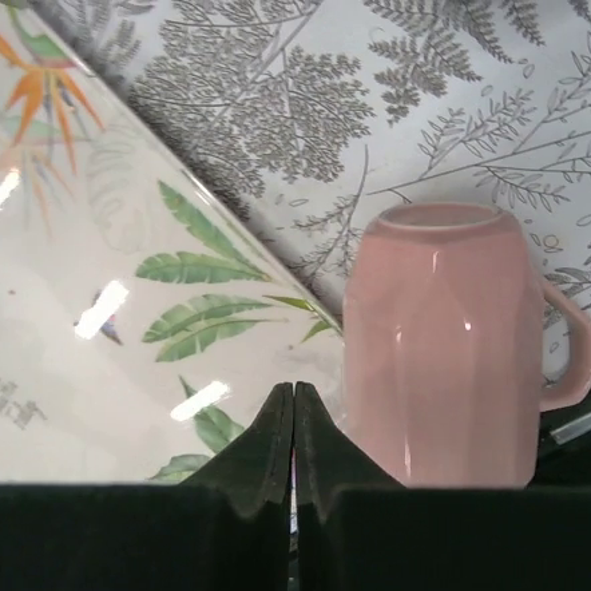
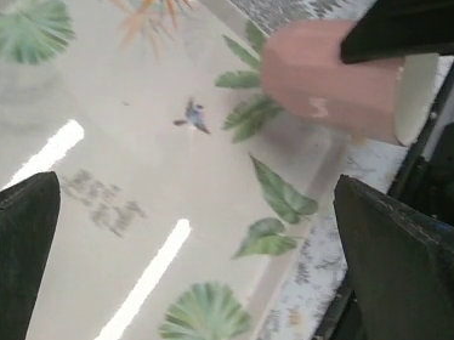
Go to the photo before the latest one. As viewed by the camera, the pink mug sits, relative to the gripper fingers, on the right.
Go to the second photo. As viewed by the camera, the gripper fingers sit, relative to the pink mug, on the left.
